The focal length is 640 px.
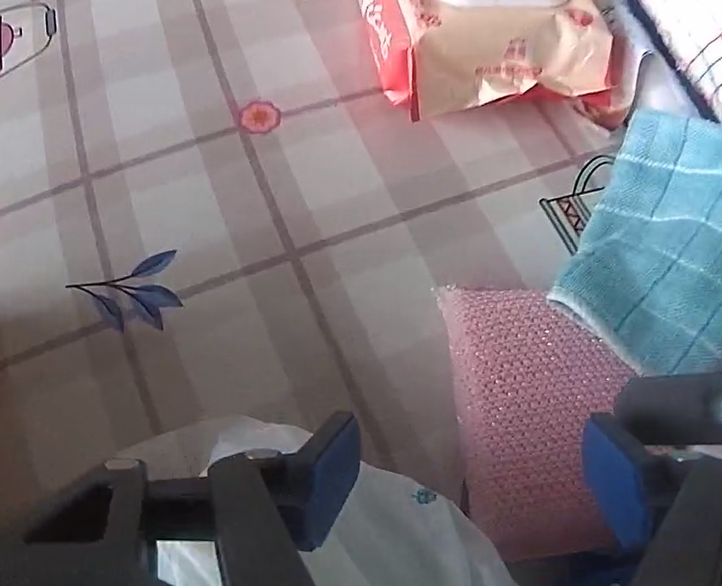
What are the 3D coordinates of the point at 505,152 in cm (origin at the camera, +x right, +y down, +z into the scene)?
(7.2, -7.1, 31.1)

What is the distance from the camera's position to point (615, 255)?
0.907ft

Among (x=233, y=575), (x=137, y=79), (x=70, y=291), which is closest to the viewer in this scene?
(x=233, y=575)

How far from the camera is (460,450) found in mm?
251

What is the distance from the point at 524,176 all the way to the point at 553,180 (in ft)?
0.051

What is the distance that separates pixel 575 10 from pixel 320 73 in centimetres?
13.5

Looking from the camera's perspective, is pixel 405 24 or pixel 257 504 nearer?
pixel 257 504

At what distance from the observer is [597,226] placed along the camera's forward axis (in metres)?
0.286

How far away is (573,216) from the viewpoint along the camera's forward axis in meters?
0.300

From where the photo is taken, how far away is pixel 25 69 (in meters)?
0.302

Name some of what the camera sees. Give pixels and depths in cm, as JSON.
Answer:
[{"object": "bed", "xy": [126, 172], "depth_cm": 28.3}]

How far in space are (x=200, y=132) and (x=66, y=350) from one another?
120mm

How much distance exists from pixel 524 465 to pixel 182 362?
0.468 feet

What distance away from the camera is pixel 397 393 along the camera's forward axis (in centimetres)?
25.7

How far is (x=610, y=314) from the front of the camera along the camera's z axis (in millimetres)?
263

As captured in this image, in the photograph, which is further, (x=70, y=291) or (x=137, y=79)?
(x=137, y=79)

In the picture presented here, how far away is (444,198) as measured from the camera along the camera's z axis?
0.971 feet

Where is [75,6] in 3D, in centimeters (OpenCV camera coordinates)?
(-17.5, -16.3, 32.3)
